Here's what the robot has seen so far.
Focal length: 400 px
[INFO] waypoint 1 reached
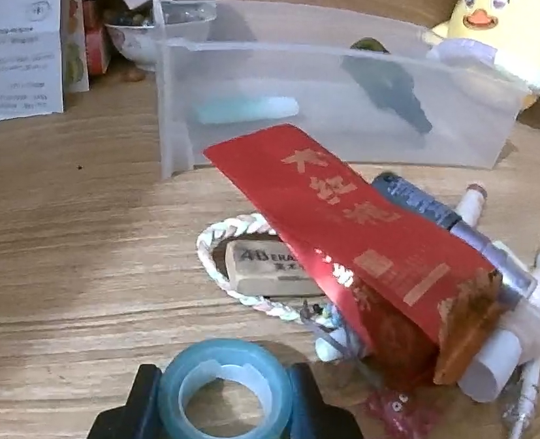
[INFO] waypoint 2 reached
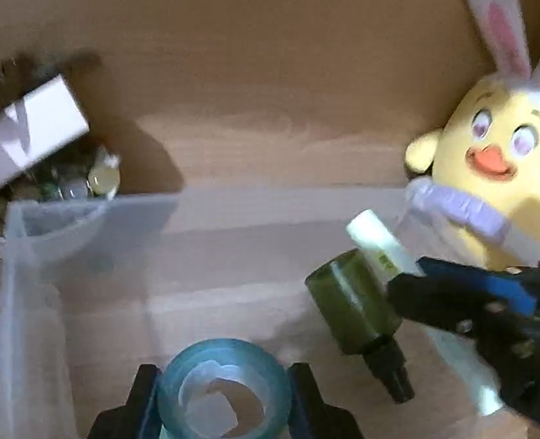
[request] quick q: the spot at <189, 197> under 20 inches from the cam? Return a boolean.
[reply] True
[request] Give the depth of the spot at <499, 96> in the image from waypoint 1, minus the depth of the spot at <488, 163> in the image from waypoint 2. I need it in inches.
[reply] -2.3 inches.
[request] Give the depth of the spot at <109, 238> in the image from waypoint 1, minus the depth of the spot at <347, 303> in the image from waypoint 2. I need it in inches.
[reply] -1.6 inches.
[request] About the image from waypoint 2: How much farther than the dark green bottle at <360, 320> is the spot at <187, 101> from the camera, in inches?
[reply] Around 2.9 inches.
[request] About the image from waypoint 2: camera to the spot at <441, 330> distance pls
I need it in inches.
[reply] Around 5.5 inches.
